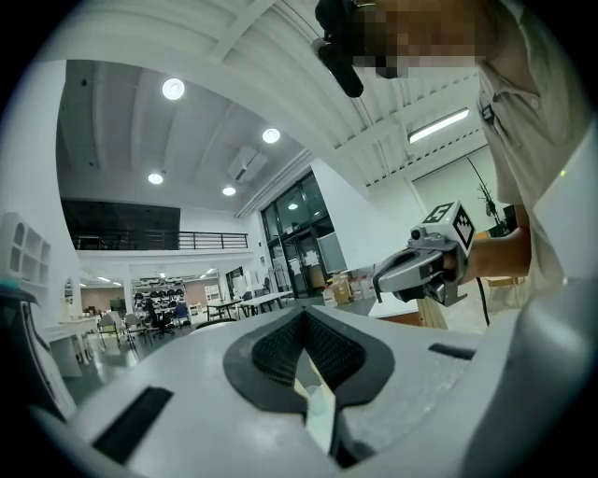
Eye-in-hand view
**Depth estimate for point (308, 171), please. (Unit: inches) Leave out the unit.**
204.8

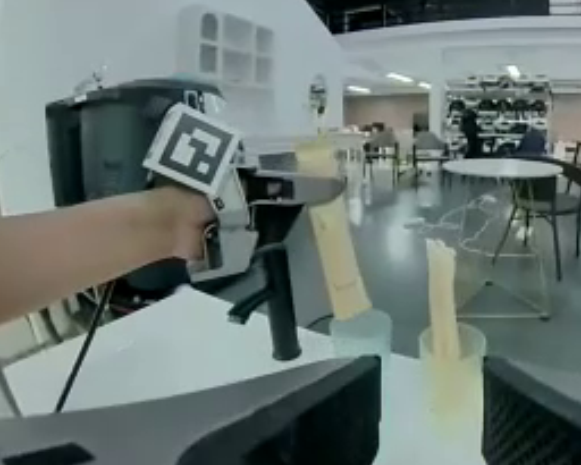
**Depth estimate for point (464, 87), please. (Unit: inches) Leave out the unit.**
216.9

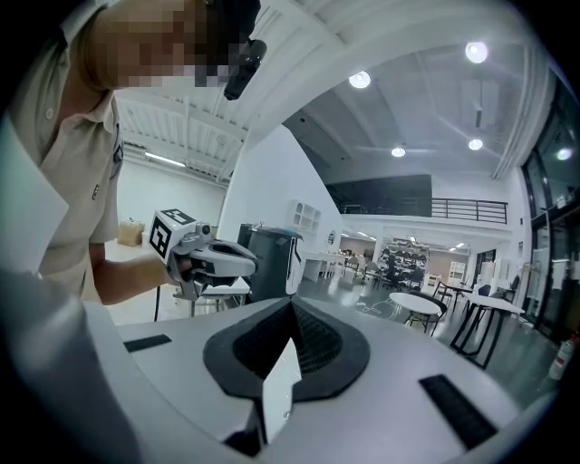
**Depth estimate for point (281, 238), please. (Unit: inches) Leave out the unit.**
64.4

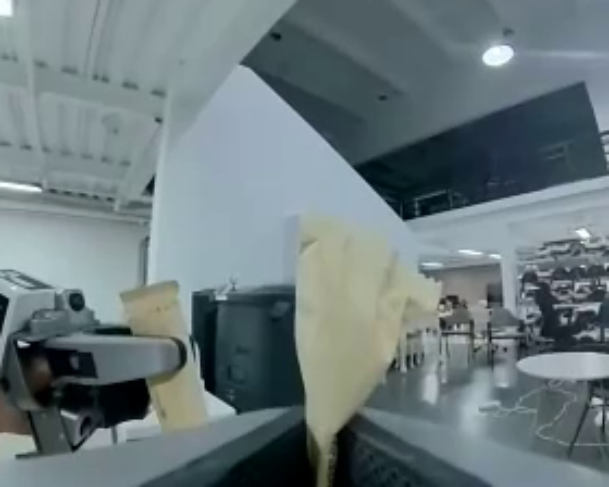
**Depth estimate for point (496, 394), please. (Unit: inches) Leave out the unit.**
110.1

